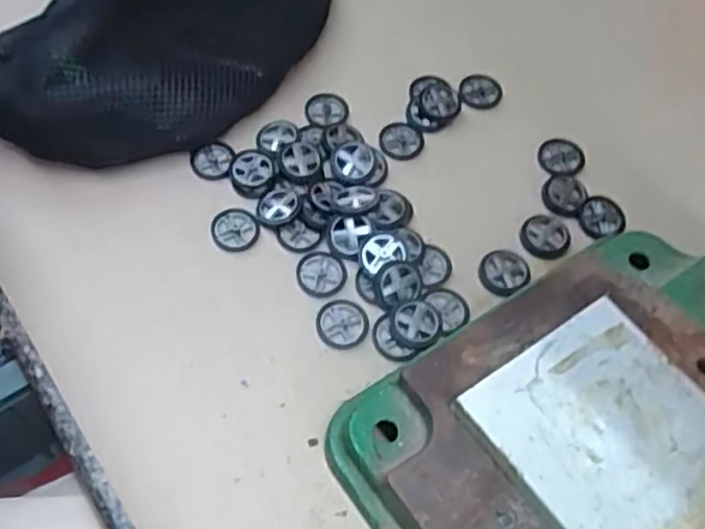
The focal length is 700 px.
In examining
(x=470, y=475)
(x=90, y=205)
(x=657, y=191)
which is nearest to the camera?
(x=470, y=475)

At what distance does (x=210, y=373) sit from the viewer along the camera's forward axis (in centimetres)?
35.6

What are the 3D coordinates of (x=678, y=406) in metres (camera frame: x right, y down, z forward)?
(0.139, 0.062, 0.323)

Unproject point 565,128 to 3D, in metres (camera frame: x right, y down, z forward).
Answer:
(0.131, -0.084, 0.466)

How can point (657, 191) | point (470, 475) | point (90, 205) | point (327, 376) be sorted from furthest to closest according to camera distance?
point (657, 191) → point (90, 205) → point (327, 376) → point (470, 475)

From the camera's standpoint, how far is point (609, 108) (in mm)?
482

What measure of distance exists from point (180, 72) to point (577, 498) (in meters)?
0.304

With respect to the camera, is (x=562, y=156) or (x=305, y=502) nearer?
(x=305, y=502)

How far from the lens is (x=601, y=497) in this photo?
29.7cm

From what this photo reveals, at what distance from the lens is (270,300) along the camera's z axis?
382 millimetres

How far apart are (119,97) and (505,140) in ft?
0.778

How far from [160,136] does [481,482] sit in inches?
10.28

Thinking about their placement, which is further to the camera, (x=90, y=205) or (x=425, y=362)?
(x=90, y=205)

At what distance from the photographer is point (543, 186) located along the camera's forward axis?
0.441 meters

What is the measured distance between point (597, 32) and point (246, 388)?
13.93 inches

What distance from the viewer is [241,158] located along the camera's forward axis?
0.418 meters

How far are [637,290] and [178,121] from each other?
10.46 inches

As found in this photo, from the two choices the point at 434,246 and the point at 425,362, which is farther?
the point at 434,246

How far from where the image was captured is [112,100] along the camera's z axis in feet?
1.271

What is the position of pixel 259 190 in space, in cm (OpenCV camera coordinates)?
(-5.6, -4.4, 41.5)

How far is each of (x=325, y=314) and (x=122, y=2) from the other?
20.7cm

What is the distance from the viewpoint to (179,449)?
336 millimetres

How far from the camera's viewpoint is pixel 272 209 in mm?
405
